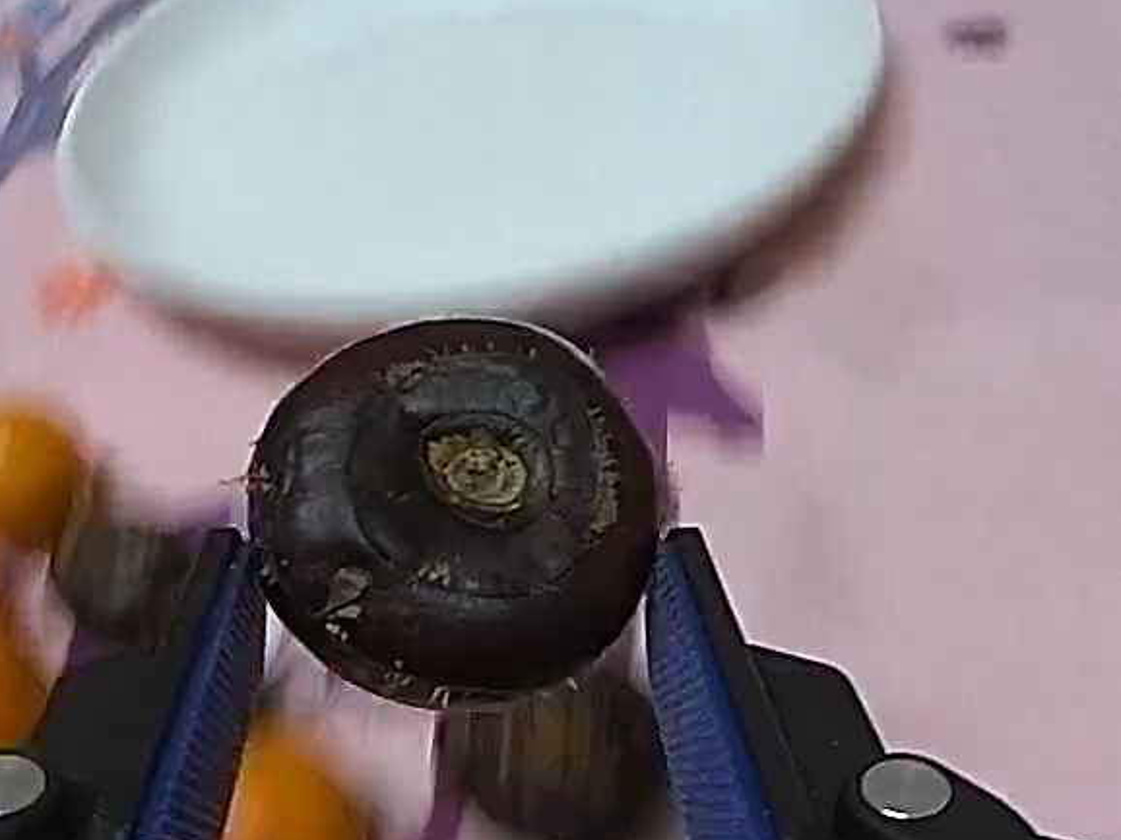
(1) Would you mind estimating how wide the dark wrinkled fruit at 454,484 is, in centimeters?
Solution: 4.3 cm
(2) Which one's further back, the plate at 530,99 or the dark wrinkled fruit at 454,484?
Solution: The plate
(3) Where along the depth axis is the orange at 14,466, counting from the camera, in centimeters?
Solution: 26.4 cm
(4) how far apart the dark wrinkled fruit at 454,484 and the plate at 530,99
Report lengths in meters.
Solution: 0.268 m
